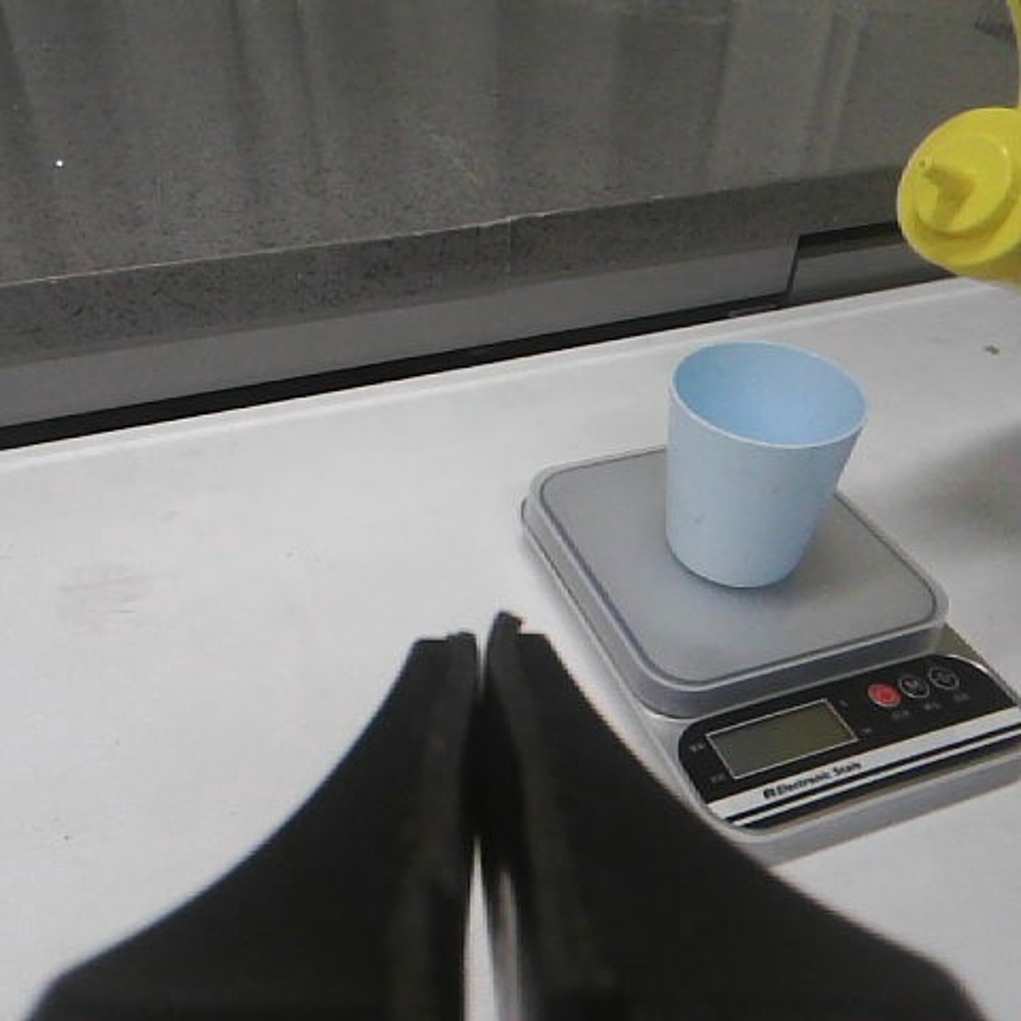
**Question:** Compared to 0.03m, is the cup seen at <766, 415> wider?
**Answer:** Yes

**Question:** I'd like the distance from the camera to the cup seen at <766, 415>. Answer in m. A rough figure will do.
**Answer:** I'd estimate 0.44m.

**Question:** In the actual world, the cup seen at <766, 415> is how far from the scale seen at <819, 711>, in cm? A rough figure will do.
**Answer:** Somewhere around 12cm.

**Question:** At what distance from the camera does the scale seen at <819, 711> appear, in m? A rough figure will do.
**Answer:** About 0.41m.

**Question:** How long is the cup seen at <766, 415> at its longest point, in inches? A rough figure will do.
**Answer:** Maybe 4in.

